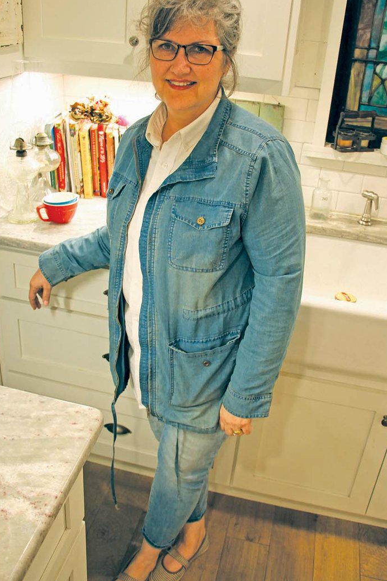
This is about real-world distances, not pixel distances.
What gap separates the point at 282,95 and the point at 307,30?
0.31 meters

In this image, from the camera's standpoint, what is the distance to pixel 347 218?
214cm

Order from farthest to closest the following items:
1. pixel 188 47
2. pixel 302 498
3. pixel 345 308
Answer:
pixel 302 498 > pixel 345 308 > pixel 188 47

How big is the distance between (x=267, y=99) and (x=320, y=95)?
0.19 metres

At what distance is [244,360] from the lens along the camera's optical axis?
1332 mm

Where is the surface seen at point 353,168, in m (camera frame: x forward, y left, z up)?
(2.10, -0.60, 0.46)

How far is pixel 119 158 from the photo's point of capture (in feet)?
4.67

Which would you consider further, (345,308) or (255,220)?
(345,308)

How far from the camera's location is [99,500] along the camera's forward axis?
2.05 meters

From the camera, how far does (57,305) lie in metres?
1.96

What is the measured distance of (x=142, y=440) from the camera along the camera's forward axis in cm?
210

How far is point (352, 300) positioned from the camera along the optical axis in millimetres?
1944

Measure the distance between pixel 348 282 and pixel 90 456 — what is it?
1.20m

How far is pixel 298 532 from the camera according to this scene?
200 cm

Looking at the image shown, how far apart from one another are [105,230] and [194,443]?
63cm

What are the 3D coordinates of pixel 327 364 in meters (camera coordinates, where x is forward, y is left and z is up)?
(1.72, -0.41, -0.23)

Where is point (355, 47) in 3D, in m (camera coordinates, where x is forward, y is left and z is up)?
(1.94, -0.57, 0.85)

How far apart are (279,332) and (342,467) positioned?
2.72ft

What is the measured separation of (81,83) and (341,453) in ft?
5.56

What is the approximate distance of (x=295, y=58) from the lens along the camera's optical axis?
1.93 meters

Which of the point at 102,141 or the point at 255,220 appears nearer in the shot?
the point at 255,220

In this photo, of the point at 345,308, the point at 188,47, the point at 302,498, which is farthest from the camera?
the point at 302,498

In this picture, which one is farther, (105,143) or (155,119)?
(105,143)
